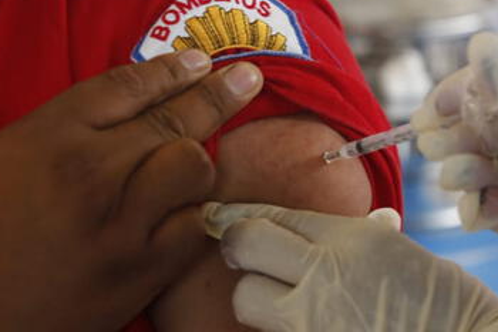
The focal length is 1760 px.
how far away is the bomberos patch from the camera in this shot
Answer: 93.1 centimetres
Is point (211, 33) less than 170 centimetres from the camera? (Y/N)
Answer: Y
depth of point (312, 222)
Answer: 91.1 centimetres
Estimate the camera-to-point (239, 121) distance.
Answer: 92.7 centimetres
